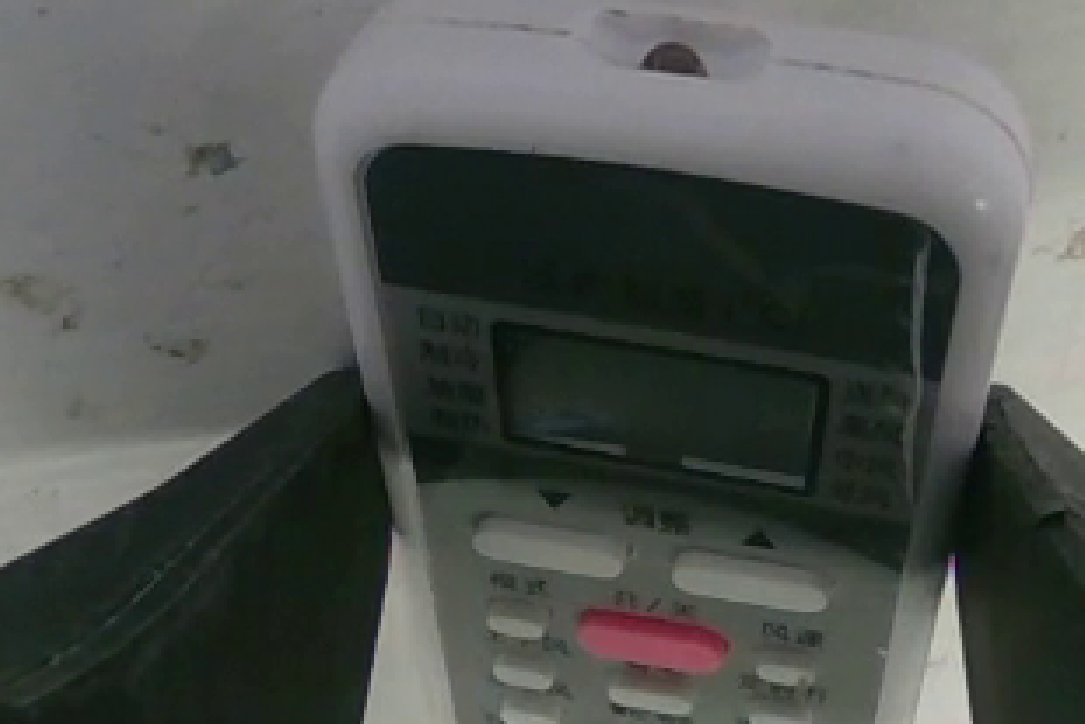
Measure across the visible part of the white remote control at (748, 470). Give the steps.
Actual span ≈ 5.0 cm
Endpoints: (376, 416), (951, 500)
Span in the image = √((951 - 376)² + (500 - 416)²) = 581 px
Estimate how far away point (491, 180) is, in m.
0.113
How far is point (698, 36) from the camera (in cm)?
11.5
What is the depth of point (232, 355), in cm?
14.1
